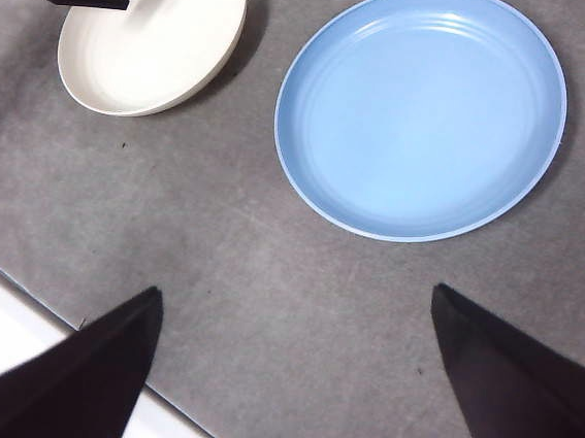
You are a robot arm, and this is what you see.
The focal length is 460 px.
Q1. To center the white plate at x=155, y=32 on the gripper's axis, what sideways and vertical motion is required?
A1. 0.139 metres to the left; 0.050 metres up

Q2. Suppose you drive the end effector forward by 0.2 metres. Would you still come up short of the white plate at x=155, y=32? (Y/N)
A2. Y

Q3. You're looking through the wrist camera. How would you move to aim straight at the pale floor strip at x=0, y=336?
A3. 0.253 metres to the left; 0.189 metres down

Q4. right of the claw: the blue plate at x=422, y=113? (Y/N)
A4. Y

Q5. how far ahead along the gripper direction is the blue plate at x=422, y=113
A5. approximately 0.241 metres

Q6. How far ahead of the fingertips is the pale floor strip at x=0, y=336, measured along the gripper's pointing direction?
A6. approximately 0.221 metres

